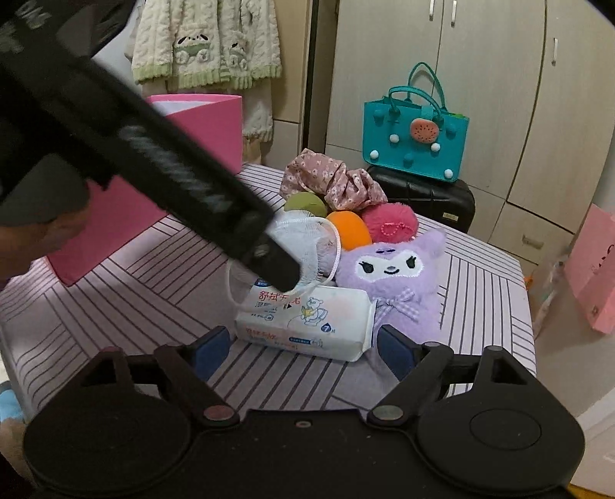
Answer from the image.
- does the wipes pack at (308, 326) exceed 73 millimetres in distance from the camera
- Yes
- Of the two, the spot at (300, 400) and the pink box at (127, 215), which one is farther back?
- The pink box at (127, 215)
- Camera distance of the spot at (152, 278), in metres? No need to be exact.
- 0.21 metres
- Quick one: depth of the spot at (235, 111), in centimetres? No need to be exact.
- 31 centimetres
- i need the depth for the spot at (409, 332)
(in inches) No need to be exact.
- 6 inches
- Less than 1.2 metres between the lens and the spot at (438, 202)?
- Yes
